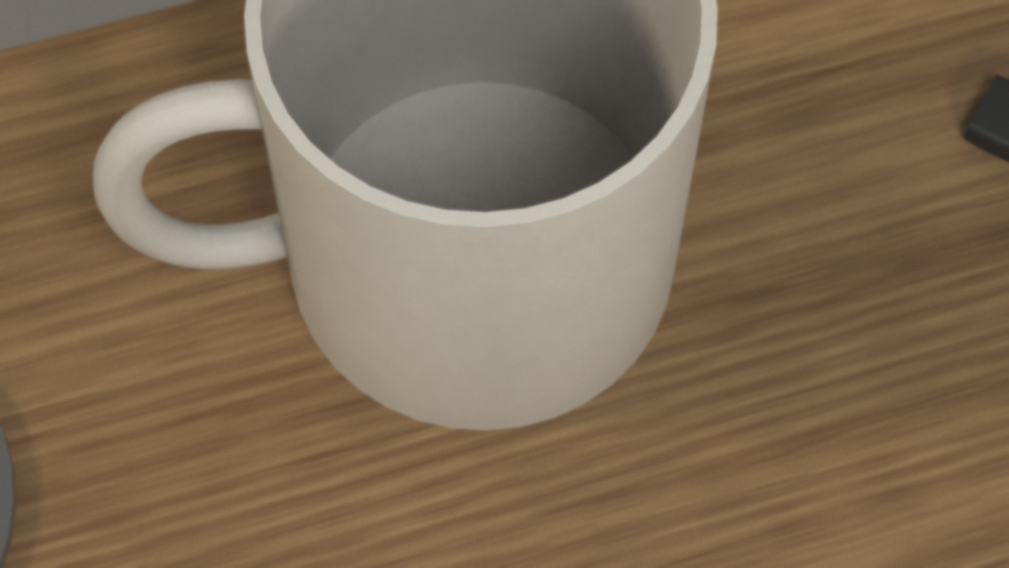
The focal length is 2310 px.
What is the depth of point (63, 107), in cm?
55.7
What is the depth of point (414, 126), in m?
0.551
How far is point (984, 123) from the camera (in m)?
0.547
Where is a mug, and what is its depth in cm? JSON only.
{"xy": [452, 144], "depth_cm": 54.9}
